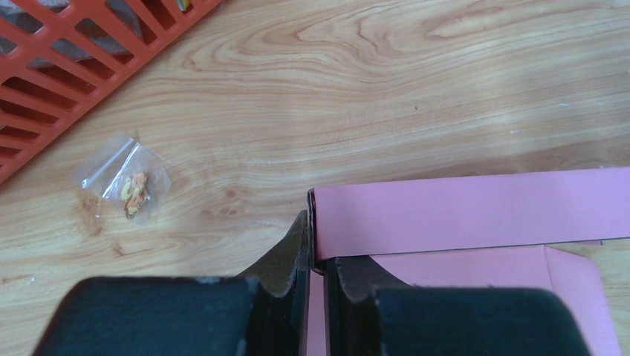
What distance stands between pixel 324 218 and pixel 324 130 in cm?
10.7

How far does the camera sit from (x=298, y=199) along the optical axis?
19.1cm

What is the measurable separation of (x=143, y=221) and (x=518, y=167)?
22.5 centimetres

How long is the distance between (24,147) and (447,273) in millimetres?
249

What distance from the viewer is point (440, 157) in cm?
18.6

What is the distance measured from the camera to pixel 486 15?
0.645 ft

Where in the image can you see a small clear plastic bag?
(126, 185)

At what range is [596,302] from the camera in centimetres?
16.0

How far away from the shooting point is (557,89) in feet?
0.610

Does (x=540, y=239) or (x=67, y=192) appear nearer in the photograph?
(x=540, y=239)

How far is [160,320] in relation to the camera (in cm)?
3.1

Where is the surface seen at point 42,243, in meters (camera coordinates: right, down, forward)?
(-0.177, 0.040, 0.201)

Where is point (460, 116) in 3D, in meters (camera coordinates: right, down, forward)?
(0.082, -0.038, 0.189)

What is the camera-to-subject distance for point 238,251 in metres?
0.189

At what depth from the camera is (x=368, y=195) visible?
0.099 meters

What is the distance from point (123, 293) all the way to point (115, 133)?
213mm

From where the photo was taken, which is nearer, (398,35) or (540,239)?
(540,239)

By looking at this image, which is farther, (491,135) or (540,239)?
(491,135)
